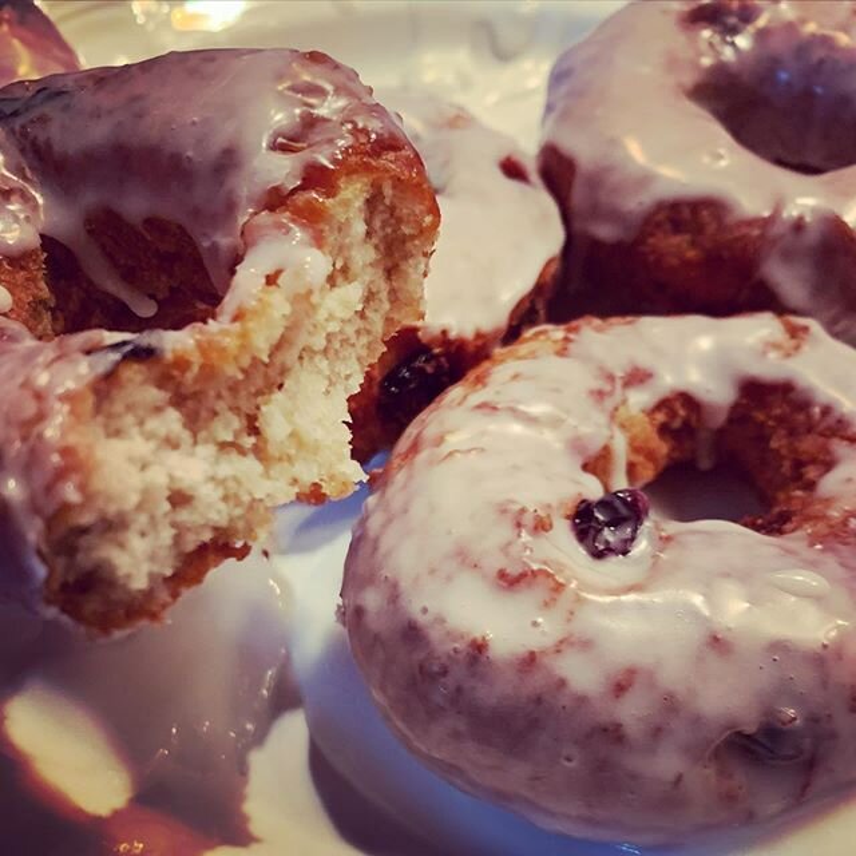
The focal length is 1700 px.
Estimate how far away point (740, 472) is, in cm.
26.3
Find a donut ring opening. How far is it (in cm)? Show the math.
Pixel: (742, 444)
Edges: (603, 447), (833, 463)
Size in the image = sqrt((833 - 603)^2 + (463 - 447)^2) = 231 px
True size ≈ 3.4 cm
Depth = focal length * true size / size in the image = 1700 * 3.4 / 231 = 25.0 cm
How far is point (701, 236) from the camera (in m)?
0.27
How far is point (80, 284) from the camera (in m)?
0.24
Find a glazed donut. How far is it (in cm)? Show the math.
Pixel: (463, 264)
Edges: (367, 459), (498, 133)
Size in the image = sqrt((498 - 367)^2 + (459 - 133)^2) = 351 px
True size ≈ 5.5 cm
Depth = focal length * true size / size in the image = 1700 * 5.5 / 351 = 26.6 cm
